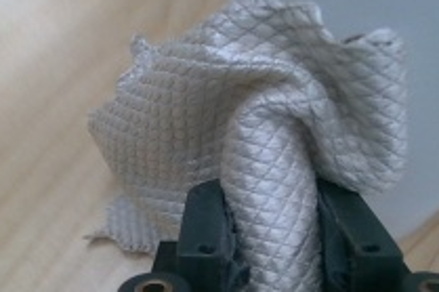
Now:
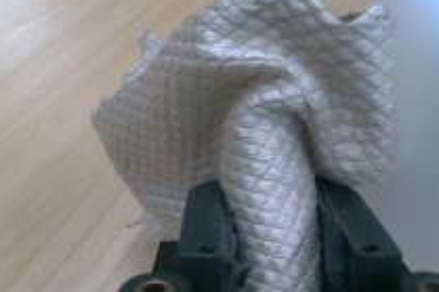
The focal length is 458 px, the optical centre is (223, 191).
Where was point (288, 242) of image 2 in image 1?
moved
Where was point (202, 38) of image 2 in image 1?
moved
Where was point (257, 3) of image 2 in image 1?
moved
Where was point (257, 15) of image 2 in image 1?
moved
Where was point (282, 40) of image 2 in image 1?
moved
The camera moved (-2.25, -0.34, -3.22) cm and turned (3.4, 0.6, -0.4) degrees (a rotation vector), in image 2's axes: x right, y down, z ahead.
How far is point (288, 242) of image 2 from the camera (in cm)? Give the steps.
Same point in image 1: it moved, so can't triangulate
Depth ~ 8.2 cm
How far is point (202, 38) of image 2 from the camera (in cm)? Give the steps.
Same point in image 1: it moved, so can't triangulate
Depth ~ 8.8 cm
